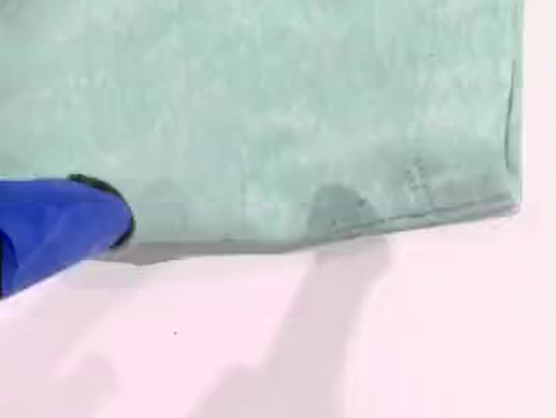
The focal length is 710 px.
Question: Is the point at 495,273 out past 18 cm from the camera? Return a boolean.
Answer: false

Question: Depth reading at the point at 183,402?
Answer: about 14.9 cm

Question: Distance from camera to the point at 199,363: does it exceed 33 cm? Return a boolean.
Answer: false

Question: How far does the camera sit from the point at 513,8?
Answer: about 13.5 cm

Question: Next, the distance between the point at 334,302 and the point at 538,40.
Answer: about 5.9 cm

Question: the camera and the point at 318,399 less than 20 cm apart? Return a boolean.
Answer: true

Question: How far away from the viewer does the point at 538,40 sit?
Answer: about 13.5 cm

